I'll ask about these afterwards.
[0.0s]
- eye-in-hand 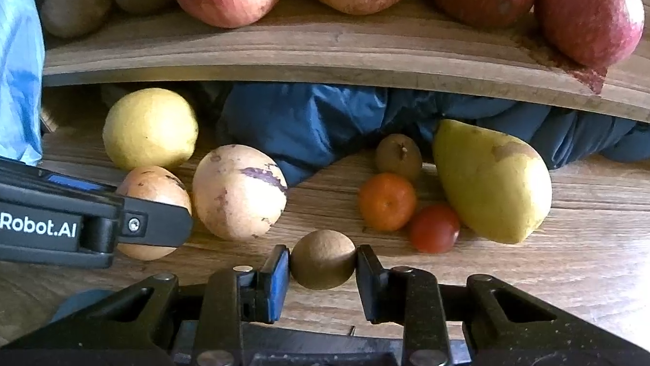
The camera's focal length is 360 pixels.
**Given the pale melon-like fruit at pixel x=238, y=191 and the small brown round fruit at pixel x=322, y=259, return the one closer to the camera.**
the small brown round fruit

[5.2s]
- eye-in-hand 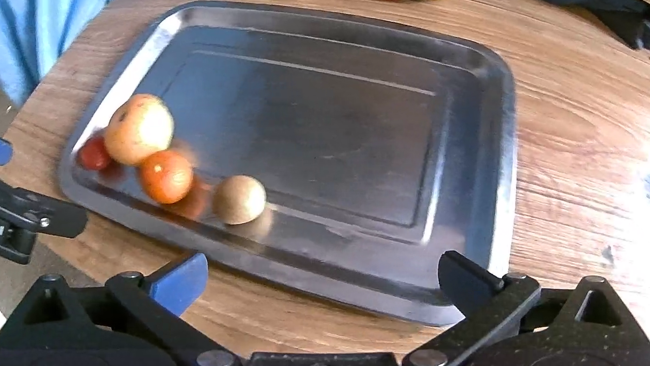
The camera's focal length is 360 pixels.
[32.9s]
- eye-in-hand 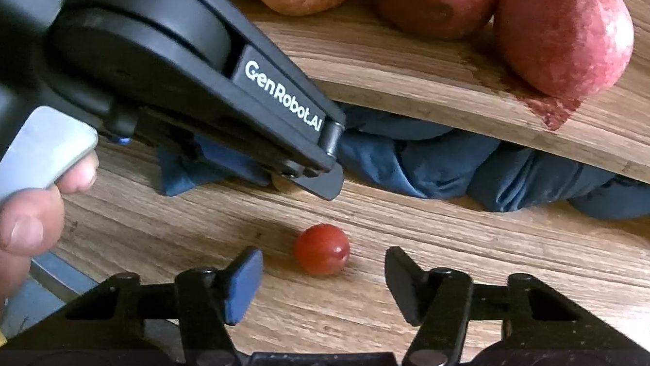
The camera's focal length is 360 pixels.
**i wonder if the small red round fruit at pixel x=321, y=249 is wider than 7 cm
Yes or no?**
no

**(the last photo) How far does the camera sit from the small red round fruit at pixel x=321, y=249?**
16.2 cm

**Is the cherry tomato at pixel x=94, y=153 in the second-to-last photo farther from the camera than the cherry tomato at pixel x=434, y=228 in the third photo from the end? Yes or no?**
yes

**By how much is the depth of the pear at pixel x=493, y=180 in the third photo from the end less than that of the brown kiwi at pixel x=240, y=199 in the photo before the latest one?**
3.6 cm

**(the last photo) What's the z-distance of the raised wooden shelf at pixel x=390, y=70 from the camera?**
16.1 cm

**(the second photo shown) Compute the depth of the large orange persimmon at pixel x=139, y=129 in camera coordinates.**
20.2 cm

